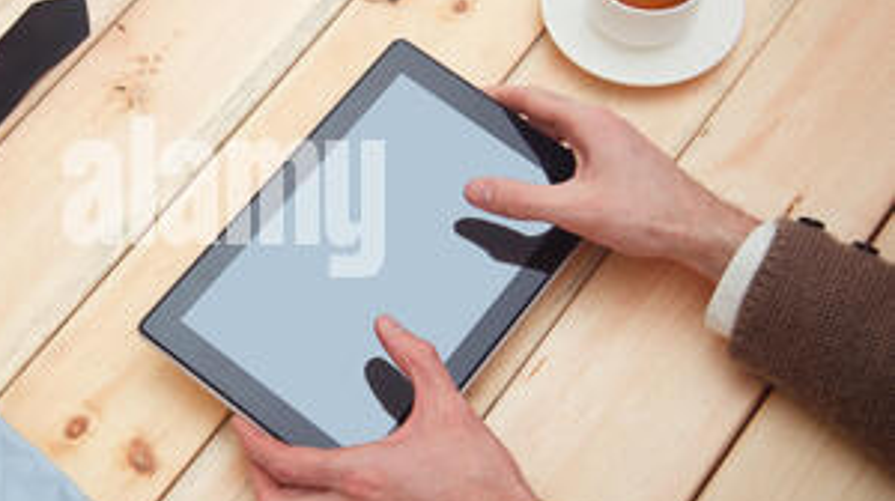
The distance from the camera to the white saucer comes out to 1191 millimeters.
